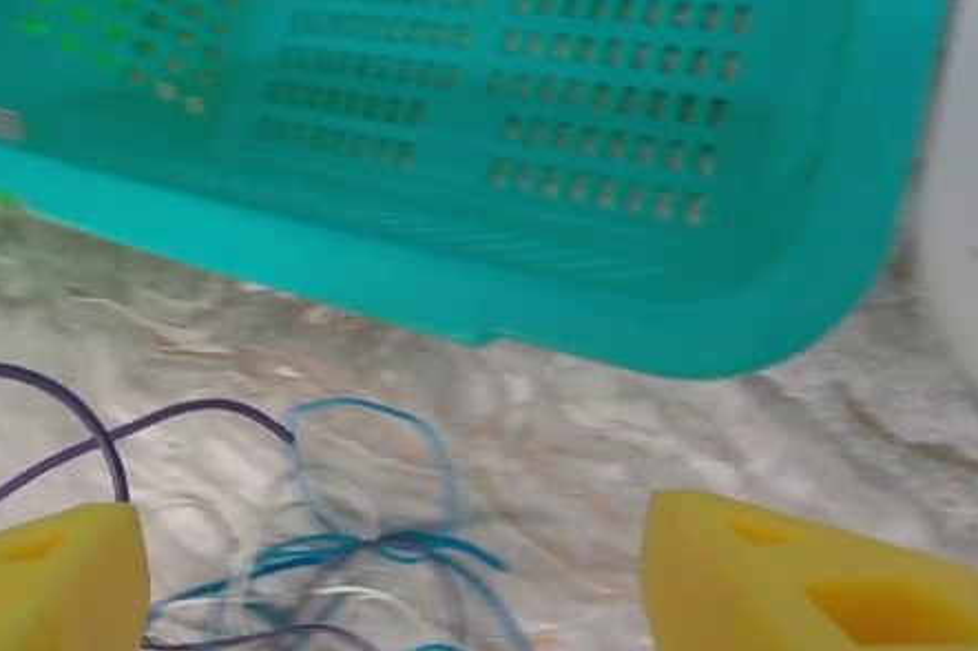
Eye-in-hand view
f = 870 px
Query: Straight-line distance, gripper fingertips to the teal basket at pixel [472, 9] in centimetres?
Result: 23.7
